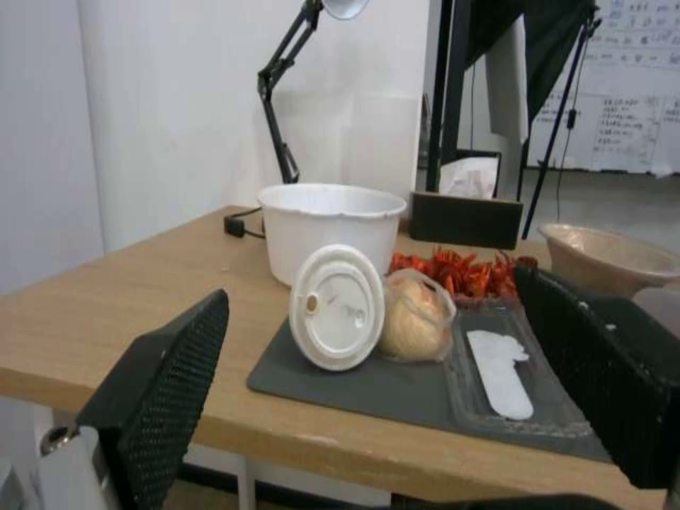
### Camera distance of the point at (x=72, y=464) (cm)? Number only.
6.0

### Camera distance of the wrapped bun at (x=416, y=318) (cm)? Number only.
32.8

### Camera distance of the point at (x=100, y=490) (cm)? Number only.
6.1

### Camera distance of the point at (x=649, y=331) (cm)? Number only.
7.7

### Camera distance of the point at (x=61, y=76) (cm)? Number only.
81.6

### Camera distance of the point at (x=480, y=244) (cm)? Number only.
73.1

